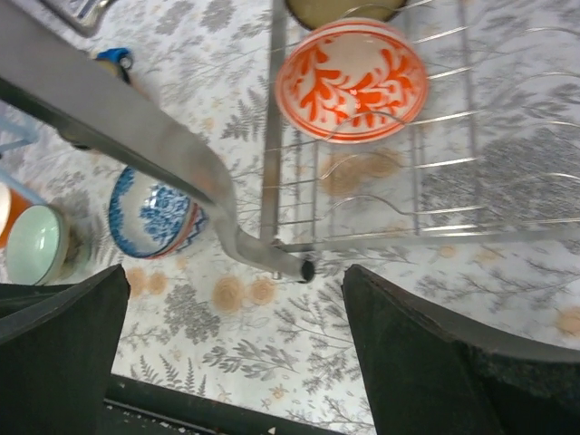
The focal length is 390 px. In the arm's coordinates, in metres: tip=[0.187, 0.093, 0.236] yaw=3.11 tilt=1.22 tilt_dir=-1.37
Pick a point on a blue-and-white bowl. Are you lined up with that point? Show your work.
Blue-and-white bowl: at (151, 208)
Spot straight below the gripper: (382, 305)
Gap right in the image ≈ -0.248 m
Gap up in the image ≈ 0.123 m
Image right, in the arm's axes = (cos(yaw), sin(yaw)) = (cos(3.11), sin(3.11)) = (-1.000, 0.032)
Image up, in the arm's axes = (-sin(yaw), cos(yaw)) = (-0.032, -1.000)
Move = gap right × image right + gap up × image up = -0.248 × (-1.000, 0.032) + 0.123 × (-0.032, -1.000) = (0.244, -0.131) m
Goal = tip + move = (0.187, 0.093) + (0.244, -0.131) = (0.431, -0.038) m
Distance to move = √(0.244² + (-0.131)²) = 0.277 m
Lined up (within 0.02 m)? 0.277 ≥ 0.02, so no
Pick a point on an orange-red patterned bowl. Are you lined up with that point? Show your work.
Orange-red patterned bowl: at (352, 81)
Spot straight below the gripper: (382, 305)
Gap right in the image ≈ 0.006 m (measured in the arm's xy plane; from this camera angle, the point appears left of the landing spot)
Gap up in the image ≈ 0.191 m
Image right, in the arm's axes = (cos(yaw), sin(yaw)) = (cos(3.11), sin(3.11)) = (-1.000, 0.032)
Image up, in the arm's axes = (-sin(yaw), cos(yaw)) = (-0.032, -1.000)
Move = gap right × image right + gap up × image up = 0.006 × (-1.000, 0.032) + 0.191 × (-0.032, -1.000) = (-0.012, -0.191) m
Goal = tip + move = (0.187, 0.093) + (-0.012, -0.191) = (0.175, -0.098) m
Distance to move = √((-0.012)² + (-0.191)²) = 0.191 m
Lined up (within 0.02 m)? 0.191 ≥ 0.02, so no
